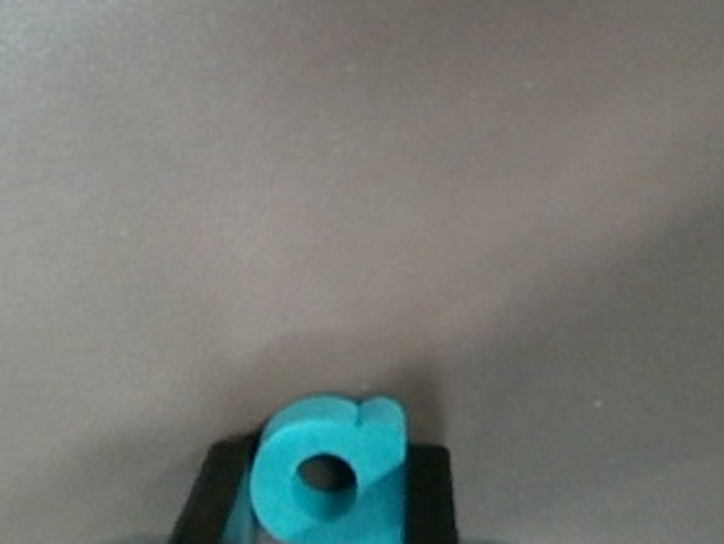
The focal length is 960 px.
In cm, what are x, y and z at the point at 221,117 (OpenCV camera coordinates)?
(-2.1, -2.4, 14.5)

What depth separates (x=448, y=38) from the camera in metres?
0.14

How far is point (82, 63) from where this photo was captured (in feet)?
0.47

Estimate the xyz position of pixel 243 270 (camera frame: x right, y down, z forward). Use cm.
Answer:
(-1.9, -0.1, 15.4)

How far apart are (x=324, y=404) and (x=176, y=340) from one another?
26mm

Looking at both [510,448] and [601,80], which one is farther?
[510,448]

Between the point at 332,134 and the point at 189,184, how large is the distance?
24mm

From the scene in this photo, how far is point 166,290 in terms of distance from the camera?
0.15 metres

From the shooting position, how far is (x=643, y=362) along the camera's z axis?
0.16 metres

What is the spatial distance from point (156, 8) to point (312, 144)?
31mm

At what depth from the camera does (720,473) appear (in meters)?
0.17

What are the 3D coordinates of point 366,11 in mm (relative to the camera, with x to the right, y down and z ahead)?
(1, -39, 139)

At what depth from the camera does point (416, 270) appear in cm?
15.3

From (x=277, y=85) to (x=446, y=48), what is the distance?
26 mm

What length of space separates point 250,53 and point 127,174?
0.03 metres

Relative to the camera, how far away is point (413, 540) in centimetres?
13.3

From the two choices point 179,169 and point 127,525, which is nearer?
point 179,169

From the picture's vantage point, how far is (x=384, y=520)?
0.15 m

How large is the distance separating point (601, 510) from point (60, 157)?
0.11 metres

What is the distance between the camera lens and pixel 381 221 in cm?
15.0
